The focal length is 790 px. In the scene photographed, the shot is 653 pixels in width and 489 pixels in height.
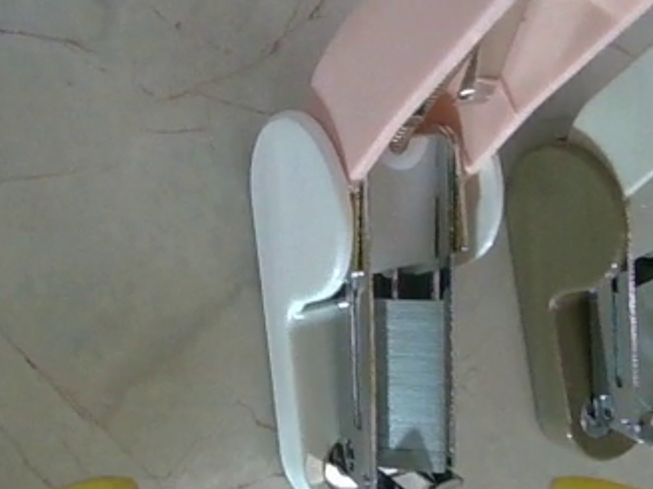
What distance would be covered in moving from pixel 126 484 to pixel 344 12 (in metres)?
0.075

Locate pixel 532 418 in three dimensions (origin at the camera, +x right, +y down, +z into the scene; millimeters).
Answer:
(40, 34, 152)

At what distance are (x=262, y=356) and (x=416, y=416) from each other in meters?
0.026

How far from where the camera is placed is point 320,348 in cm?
11.6

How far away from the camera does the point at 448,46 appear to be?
7.6 centimetres

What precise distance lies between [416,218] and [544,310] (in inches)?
1.80

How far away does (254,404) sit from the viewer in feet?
0.401

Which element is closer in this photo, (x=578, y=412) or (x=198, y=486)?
(x=198, y=486)

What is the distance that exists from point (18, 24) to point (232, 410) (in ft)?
0.205

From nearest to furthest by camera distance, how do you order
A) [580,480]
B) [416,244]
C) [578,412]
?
[580,480] → [416,244] → [578,412]

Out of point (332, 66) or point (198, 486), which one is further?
point (198, 486)

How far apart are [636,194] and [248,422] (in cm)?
7.3

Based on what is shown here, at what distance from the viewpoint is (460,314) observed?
0.140 metres

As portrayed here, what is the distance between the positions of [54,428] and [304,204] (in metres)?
0.046

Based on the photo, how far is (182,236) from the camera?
0.113 meters

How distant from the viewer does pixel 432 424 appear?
113mm

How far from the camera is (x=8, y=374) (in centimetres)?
10.4

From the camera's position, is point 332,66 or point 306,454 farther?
point 306,454

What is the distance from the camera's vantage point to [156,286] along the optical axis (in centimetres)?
11.2

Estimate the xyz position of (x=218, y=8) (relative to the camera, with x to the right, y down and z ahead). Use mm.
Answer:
(-15, -34, 112)

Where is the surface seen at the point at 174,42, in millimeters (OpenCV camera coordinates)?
(-21, -28, 109)

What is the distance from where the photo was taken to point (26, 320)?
4.10 inches

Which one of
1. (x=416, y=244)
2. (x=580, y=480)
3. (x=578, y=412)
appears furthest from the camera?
(x=578, y=412)
